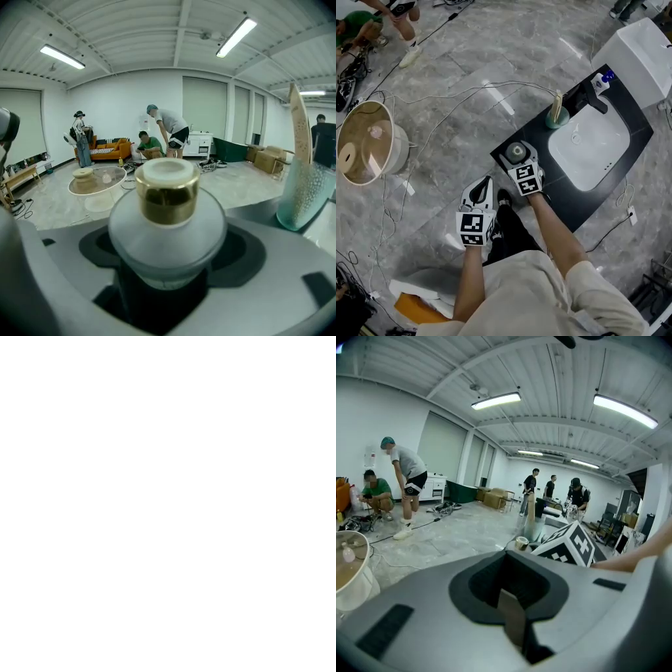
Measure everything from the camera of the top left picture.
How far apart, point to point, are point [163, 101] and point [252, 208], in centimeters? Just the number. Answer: 295.6
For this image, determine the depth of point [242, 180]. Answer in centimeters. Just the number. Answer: 160.8
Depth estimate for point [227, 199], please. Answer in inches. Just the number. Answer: 47.4
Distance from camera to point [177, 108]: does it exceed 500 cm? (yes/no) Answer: no
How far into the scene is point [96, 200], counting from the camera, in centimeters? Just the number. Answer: 86.6
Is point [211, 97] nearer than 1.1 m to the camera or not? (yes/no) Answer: no
